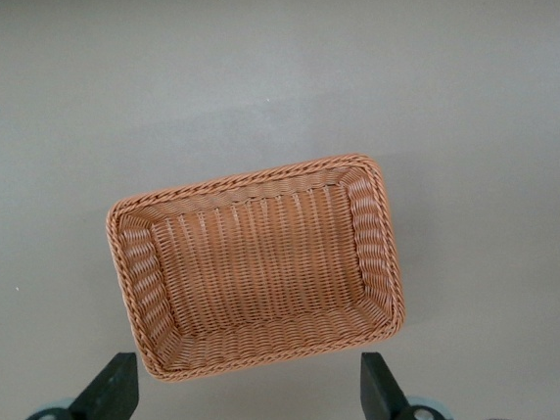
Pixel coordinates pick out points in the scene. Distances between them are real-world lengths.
Distance of the point at (222, 223) relative to the point at (276, 221)? Tell me briefly.
=> 6.9 cm or so.
I need the actual distance from the point at (362, 215) to the point at (321, 395), not the on-screen one. Tell me briefly.
=> Straight line: 25.8 cm.
Give me the depth of the point at (21, 229). Tell me briefly.
=> That's 48.4 cm.
